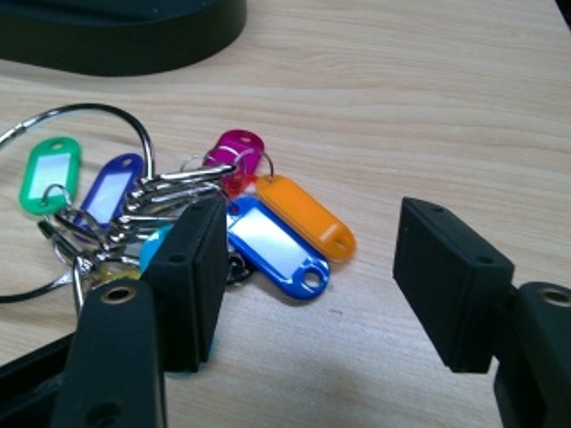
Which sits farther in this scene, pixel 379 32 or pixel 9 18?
pixel 379 32

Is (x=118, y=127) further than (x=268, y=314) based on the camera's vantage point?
Yes

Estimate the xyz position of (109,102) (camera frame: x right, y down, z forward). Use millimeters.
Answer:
(-94, -60, 207)

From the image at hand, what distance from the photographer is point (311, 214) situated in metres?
0.154

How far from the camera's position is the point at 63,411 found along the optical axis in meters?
0.045

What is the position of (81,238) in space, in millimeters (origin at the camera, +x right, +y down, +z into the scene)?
(-73, 9, 138)

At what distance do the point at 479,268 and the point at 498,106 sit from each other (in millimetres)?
189

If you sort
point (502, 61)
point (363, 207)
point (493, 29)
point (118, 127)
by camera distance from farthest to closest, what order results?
point (493, 29), point (502, 61), point (118, 127), point (363, 207)

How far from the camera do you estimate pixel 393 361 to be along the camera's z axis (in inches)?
5.12

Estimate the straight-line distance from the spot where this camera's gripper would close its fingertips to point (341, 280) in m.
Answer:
0.042

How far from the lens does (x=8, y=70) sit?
21.9 cm

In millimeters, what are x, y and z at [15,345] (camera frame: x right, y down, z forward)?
(-89, 43, 126)

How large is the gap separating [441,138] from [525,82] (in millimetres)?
88

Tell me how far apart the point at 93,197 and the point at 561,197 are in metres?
0.211

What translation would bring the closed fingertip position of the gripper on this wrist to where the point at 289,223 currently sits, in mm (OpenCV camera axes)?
(-6, -3, 37)

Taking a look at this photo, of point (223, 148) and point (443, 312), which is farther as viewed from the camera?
point (223, 148)

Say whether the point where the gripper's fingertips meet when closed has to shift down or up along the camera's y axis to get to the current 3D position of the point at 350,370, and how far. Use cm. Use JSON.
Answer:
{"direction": "down", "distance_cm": 4.5}

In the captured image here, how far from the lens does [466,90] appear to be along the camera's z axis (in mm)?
231

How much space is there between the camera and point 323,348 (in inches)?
5.18

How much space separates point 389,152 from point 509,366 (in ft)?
0.457

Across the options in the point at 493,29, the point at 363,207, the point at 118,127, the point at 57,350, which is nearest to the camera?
the point at 57,350

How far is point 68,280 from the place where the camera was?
12.7 cm

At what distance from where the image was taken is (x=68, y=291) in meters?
0.139

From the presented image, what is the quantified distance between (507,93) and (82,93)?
24.5 centimetres

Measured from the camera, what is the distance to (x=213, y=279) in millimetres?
86

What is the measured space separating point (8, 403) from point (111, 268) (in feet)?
0.244

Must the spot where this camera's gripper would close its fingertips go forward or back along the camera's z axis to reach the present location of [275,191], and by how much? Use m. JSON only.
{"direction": "forward", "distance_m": 0.043}
